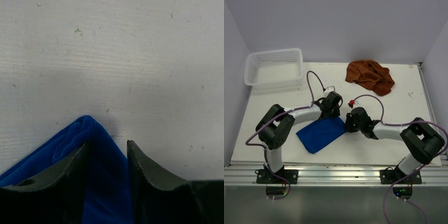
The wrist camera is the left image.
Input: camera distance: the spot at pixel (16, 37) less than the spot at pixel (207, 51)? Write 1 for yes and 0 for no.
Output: 1
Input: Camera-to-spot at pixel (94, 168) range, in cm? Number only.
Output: 16
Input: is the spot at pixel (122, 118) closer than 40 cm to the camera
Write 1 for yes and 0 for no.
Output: 1
